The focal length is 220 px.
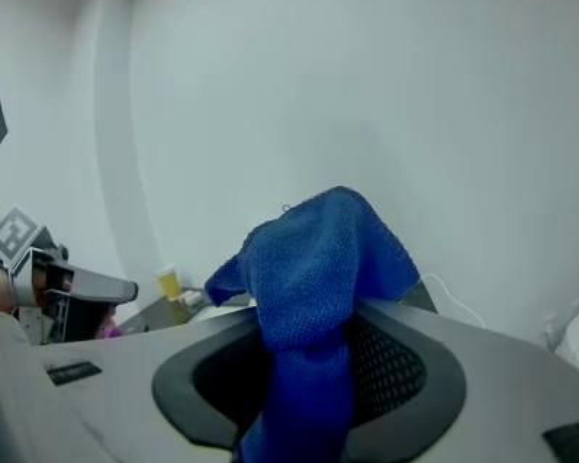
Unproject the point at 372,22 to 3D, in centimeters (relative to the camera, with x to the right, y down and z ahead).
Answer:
(28.9, -74.6, 54.4)

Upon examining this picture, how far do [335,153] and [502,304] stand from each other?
923mm

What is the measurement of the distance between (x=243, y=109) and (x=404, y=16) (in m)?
0.727

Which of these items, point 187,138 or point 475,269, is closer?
point 475,269

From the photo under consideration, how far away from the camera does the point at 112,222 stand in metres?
0.985

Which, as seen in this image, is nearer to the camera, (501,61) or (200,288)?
(501,61)

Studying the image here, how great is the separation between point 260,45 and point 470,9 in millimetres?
870

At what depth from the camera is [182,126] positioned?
0.913 meters

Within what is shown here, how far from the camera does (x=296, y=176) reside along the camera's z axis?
0.795 m

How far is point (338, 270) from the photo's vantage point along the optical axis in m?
0.090

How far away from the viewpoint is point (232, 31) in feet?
2.314

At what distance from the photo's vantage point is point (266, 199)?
0.859 m

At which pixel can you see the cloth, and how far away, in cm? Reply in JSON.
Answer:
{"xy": [312, 327], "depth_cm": 8.0}

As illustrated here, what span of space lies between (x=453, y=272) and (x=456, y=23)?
0.946 m

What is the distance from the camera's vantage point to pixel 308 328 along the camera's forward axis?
0.080m

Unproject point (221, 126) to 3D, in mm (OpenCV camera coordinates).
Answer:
(-294, -427, 843)

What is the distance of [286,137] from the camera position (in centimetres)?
76.7
